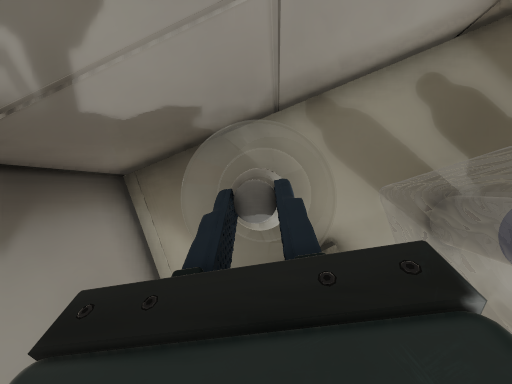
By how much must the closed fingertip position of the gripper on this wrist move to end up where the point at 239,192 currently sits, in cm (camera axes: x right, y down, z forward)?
(-1.1, -0.3, -1.0)

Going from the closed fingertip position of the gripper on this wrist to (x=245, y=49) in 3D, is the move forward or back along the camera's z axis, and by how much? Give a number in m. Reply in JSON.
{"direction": "back", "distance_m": 0.025}

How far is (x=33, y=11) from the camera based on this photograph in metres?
0.072

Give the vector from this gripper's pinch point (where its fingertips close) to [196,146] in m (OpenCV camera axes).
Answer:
(-0.069, -0.056, 0.096)

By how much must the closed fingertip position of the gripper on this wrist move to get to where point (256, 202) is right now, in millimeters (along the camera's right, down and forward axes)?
(1, 4, -11)

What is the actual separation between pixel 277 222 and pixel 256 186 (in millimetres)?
44

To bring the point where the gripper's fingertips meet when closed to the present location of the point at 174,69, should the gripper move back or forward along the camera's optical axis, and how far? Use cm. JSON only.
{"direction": "back", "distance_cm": 3.1}

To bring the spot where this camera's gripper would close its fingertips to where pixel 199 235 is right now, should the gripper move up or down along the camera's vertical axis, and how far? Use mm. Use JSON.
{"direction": "down", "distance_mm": 19}

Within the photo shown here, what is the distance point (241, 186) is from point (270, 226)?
0.156 feet

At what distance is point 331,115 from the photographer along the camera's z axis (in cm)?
23.2

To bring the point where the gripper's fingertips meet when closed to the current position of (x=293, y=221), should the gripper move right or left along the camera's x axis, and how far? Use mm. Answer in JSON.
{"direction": "right", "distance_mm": 18}

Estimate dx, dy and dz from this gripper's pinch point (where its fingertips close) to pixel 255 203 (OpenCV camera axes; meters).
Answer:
(0.000, 0.005, -0.011)

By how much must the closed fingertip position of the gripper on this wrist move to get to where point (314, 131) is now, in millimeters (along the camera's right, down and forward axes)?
(65, -70, 81)

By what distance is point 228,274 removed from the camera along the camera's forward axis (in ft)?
0.211

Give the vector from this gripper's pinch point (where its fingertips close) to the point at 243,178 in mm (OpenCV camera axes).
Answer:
(-10, -14, 16)

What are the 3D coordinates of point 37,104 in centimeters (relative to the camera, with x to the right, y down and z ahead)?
(-11.3, -4.5, 11.0)

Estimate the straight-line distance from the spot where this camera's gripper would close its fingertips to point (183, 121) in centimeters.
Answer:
9.8

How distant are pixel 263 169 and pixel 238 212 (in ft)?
0.156

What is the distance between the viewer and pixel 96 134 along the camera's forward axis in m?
0.157

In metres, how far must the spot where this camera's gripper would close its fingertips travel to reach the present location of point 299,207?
0.049
